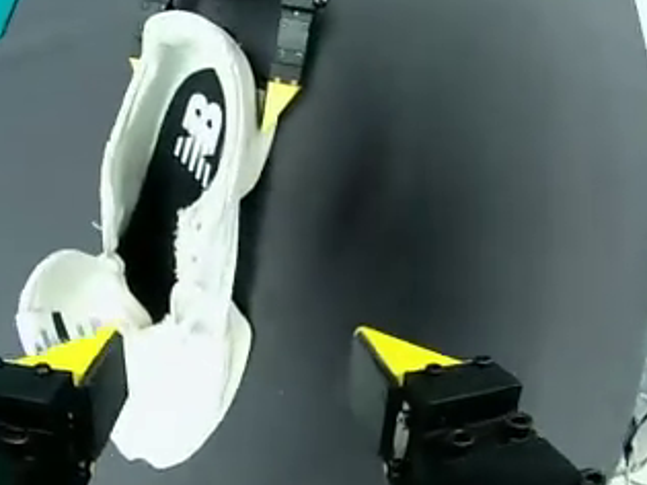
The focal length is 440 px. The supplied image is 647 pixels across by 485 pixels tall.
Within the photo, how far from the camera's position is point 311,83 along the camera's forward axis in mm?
312

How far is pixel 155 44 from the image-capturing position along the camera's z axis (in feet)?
0.69

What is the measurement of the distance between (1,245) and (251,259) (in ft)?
0.70

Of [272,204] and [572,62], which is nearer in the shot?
[272,204]

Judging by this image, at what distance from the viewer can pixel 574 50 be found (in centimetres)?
33.4

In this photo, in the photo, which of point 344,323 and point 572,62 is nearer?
point 344,323

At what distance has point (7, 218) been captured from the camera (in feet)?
0.95

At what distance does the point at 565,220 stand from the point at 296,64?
0.25 metres

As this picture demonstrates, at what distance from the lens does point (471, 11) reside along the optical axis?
326 mm

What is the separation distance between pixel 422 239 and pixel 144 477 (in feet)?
0.93

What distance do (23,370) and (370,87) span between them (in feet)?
0.98

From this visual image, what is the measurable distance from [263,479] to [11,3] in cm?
48.3

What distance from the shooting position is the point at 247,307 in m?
0.30

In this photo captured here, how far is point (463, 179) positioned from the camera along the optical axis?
31.9 centimetres

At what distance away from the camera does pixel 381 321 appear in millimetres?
310

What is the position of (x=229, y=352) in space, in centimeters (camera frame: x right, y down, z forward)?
(-5.6, 6.9, 25.8)

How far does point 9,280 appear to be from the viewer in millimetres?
288

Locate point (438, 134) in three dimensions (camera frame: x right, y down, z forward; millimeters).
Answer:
(90, -79, 318)

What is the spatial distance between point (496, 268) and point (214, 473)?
0.26 meters

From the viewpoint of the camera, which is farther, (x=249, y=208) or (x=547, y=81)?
(x=547, y=81)

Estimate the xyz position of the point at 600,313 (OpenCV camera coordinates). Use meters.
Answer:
(0.248, 0.072, 0.326)
